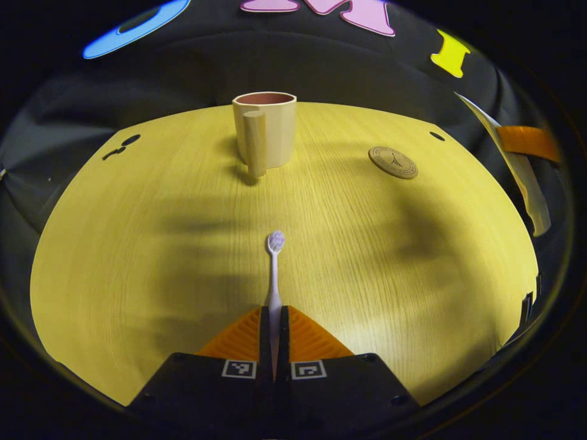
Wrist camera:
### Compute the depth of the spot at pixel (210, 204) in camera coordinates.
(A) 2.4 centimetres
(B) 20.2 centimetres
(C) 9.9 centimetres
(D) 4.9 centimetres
(B) 20.2 centimetres

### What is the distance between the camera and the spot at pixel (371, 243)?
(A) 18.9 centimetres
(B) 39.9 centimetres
(A) 18.9 centimetres

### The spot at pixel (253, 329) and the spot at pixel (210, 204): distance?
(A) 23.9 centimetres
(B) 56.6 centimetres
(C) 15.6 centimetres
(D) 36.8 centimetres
(C) 15.6 centimetres

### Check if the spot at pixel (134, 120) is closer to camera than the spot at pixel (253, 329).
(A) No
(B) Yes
(A) No

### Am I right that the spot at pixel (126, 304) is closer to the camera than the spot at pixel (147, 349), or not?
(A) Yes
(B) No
(B) No

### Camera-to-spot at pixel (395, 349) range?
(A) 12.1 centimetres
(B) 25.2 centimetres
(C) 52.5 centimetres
(A) 12.1 centimetres

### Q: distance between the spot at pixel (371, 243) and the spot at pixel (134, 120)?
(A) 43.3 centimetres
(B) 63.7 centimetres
(B) 63.7 centimetres

